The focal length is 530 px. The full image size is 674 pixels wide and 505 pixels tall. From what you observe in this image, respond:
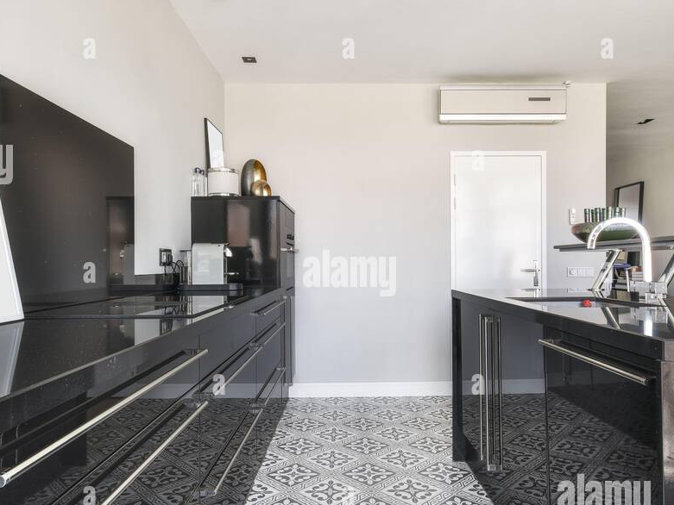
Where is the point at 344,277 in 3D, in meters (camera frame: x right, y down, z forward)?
(0.07, 0.24, 4.85)

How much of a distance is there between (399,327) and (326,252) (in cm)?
95

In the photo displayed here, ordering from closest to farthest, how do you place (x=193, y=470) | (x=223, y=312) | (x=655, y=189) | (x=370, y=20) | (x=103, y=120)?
(x=193, y=470) → (x=223, y=312) → (x=103, y=120) → (x=370, y=20) → (x=655, y=189)

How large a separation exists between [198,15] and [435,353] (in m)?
3.24

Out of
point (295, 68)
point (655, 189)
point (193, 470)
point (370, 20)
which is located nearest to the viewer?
point (193, 470)

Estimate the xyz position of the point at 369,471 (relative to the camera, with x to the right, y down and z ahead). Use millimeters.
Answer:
(177, 1186, 2732)

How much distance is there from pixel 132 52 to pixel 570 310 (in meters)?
2.52

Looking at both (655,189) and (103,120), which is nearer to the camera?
(103,120)

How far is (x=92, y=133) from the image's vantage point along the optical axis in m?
2.32

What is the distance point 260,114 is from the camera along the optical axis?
4996 mm

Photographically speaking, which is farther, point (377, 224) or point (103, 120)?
point (377, 224)

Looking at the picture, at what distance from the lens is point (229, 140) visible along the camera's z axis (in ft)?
16.3

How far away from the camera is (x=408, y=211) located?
4890 mm

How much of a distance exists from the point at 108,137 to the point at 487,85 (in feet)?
11.2

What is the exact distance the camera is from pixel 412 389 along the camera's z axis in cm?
472

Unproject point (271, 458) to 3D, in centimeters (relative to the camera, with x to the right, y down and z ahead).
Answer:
(-38, 121, 298)

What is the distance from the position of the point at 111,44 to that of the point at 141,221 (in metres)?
0.87

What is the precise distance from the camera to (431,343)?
15.6 ft

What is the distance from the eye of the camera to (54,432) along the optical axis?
73cm

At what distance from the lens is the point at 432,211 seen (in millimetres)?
4889

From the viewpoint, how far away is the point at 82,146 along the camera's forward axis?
223 centimetres

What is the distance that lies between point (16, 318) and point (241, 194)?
3.08m

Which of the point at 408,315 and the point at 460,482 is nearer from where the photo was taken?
the point at 460,482
